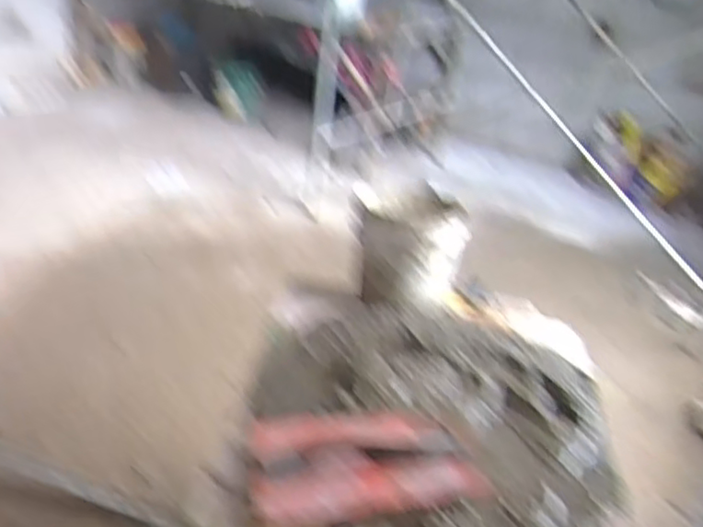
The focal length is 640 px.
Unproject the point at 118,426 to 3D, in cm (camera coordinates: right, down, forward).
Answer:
(-74.8, 52.3, 204.7)

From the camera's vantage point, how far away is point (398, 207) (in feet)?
4.328

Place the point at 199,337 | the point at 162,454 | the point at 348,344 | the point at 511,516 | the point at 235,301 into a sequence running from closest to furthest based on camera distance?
the point at 511,516, the point at 348,344, the point at 162,454, the point at 199,337, the point at 235,301

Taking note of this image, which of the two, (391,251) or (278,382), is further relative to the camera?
(391,251)

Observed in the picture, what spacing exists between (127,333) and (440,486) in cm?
190.3

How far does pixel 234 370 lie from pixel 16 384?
2.537 ft

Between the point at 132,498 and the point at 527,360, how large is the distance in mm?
1205

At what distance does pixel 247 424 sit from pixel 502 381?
421 mm

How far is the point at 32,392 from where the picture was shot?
87.30 inches

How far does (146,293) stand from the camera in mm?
2610

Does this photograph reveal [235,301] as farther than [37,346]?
Yes

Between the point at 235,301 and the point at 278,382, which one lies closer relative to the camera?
the point at 278,382

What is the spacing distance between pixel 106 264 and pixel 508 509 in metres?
2.357

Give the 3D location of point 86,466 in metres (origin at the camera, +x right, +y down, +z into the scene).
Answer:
(-0.779, 0.600, 1.877)

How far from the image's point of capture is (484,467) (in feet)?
2.901

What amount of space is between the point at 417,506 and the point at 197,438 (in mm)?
1266

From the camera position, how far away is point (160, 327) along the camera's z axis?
2.459 metres

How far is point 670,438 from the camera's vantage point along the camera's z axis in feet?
7.187

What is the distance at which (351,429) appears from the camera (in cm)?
88.5

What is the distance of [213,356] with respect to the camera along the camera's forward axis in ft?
7.553

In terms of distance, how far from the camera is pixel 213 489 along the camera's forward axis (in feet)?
2.684

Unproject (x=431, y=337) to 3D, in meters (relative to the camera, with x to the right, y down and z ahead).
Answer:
(0.131, 0.122, 1.052)

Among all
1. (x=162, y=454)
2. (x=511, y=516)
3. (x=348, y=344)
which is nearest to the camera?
(x=511, y=516)
